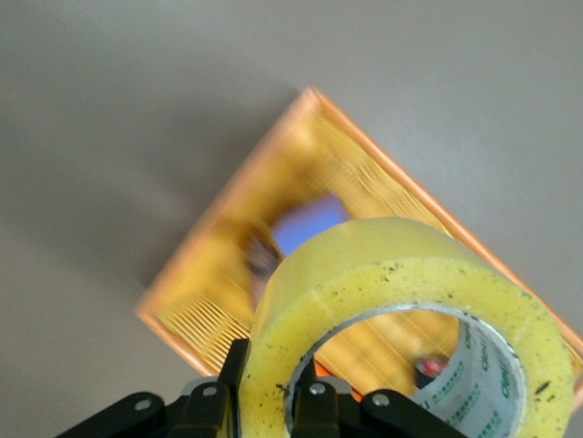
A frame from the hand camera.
Query: If I'm looking through this camera, how far away is pixel (x=75, y=152)?
Result: 42.0 cm.
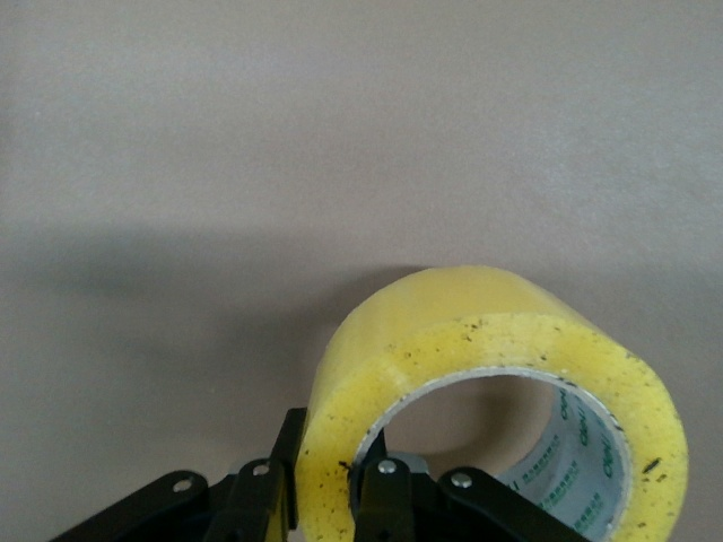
Query: If I'm looking through this camera, how far away is pixel (x=53, y=85)?
Result: 20.7 cm.
